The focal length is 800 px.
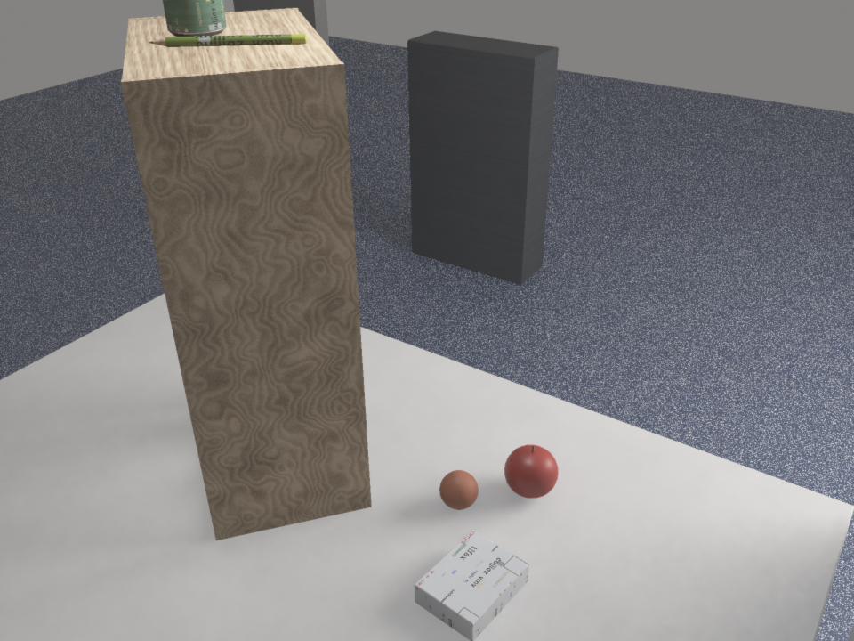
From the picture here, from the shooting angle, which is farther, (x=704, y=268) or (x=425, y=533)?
(x=704, y=268)

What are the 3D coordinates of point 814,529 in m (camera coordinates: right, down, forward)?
(0.414, 0.223, 0.853)

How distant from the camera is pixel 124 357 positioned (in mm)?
1144

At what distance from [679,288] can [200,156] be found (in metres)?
2.47

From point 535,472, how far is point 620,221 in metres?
2.64

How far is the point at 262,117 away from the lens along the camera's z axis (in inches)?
25.12

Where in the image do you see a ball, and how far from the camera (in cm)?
(458, 490), 85.7 cm

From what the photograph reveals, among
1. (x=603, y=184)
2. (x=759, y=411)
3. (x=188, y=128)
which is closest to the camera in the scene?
(x=188, y=128)

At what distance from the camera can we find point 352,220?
0.70 meters

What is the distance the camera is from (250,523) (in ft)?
2.79

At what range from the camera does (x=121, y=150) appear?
13.577 feet

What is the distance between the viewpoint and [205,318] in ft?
2.34

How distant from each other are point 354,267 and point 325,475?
245 mm

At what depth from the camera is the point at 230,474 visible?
80.9 centimetres

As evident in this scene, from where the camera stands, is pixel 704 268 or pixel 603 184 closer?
pixel 704 268

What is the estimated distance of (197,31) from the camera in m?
0.72

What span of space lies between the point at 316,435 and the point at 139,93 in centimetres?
37.2

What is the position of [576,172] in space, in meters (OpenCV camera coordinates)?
(0.717, -0.709, 3.824)
